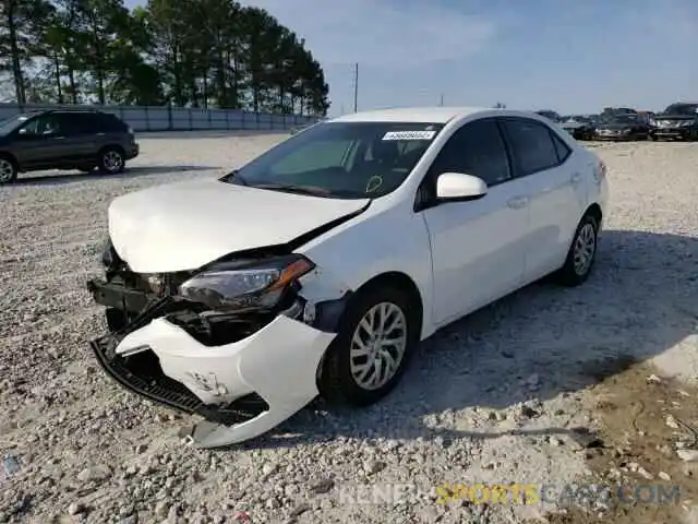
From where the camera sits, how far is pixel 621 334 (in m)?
4.42

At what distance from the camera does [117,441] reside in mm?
3053

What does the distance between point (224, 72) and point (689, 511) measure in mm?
59171

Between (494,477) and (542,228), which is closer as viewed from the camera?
(494,477)

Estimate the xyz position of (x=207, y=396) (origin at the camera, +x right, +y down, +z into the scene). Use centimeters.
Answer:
(-67, 64, 290)

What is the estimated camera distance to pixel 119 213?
142 inches

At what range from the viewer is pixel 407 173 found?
3682 mm

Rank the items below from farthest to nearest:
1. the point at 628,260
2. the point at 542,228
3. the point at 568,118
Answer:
the point at 568,118 > the point at 628,260 > the point at 542,228

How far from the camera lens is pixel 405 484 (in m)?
2.75

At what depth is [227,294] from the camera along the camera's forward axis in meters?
2.83

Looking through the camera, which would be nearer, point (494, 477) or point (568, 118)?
point (494, 477)

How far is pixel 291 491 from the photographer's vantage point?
2697mm

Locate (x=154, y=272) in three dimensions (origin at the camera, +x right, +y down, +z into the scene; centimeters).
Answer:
(-97, 5, 304)

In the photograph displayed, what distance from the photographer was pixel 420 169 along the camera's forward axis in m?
3.69

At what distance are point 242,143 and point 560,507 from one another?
29.0m

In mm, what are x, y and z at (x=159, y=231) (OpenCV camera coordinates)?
(-983, -156, 3182)

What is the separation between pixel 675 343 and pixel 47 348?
4277 millimetres

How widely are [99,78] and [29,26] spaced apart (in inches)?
276

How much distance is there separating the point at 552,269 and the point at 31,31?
45.3 metres

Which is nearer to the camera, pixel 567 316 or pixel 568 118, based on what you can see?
pixel 567 316

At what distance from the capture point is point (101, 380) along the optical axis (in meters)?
3.66

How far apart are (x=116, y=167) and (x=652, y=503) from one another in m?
15.0

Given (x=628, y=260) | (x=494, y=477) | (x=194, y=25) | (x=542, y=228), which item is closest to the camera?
(x=494, y=477)
